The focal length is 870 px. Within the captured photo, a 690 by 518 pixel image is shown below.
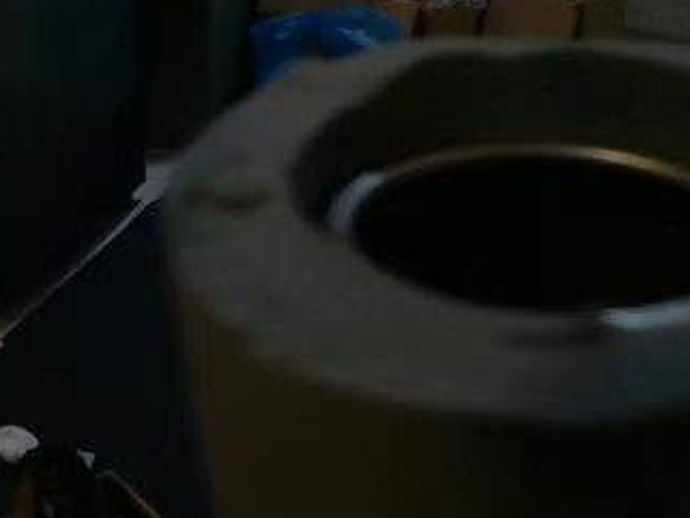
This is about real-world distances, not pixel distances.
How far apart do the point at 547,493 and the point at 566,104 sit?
0.06 m

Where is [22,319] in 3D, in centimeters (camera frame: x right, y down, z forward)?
(-46.2, 8.9, 126.1)

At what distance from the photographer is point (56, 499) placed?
0.73 meters

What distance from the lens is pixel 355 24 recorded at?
159.4 cm

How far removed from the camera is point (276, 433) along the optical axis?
63 mm

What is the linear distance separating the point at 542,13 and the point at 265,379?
1934mm

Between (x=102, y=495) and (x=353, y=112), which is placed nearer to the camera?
(x=353, y=112)

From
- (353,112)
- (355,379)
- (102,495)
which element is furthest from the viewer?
(102,495)

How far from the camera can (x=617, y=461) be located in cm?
6.4

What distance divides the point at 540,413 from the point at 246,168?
3.5 centimetres

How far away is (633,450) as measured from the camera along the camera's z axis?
64mm

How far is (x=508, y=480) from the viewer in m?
0.06

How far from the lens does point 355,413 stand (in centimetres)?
5.9

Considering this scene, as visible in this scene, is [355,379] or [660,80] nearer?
[355,379]

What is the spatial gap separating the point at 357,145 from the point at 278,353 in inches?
1.52

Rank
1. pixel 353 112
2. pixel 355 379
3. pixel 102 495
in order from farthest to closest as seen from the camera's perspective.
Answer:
pixel 102 495, pixel 353 112, pixel 355 379

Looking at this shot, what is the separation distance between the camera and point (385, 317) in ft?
0.21

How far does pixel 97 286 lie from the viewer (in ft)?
4.39

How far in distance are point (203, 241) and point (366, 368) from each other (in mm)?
19

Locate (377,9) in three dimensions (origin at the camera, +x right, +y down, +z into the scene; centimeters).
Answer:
(6.1, -44.9, 164.9)

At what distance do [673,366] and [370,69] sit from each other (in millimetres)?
49

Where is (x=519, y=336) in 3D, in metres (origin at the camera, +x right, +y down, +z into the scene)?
(0.013, 0.006, 0.062)
